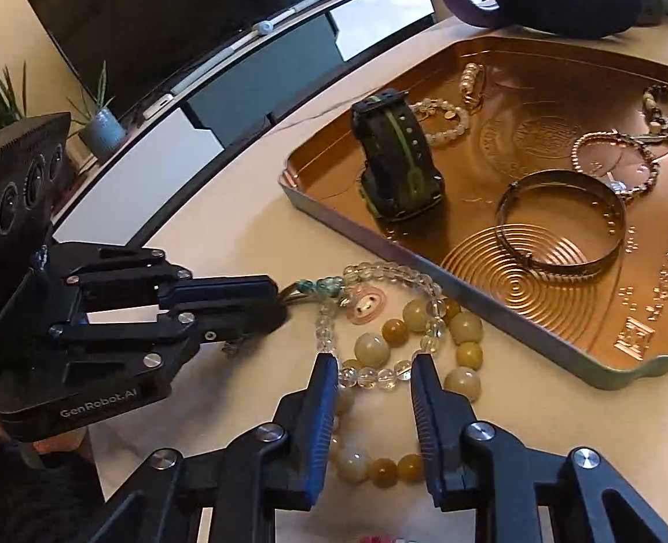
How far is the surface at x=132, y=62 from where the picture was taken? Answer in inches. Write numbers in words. thirty-five inches
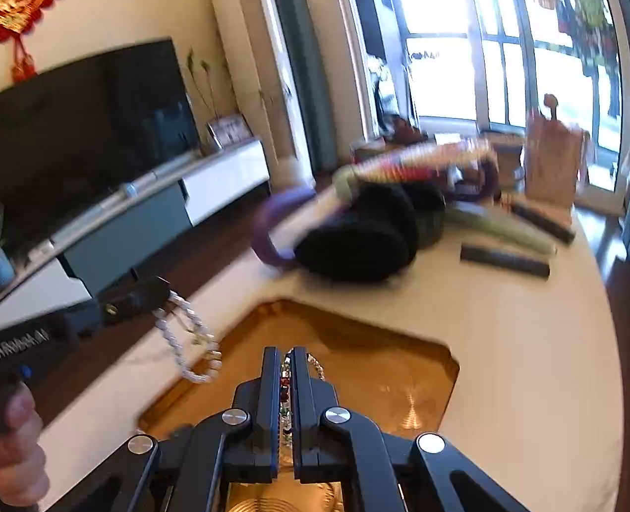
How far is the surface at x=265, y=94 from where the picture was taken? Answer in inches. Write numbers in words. sixty-two inches
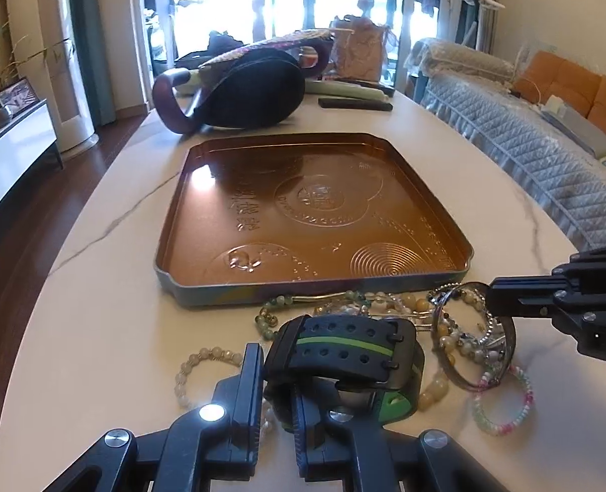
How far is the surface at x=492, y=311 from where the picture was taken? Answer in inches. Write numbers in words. six inches
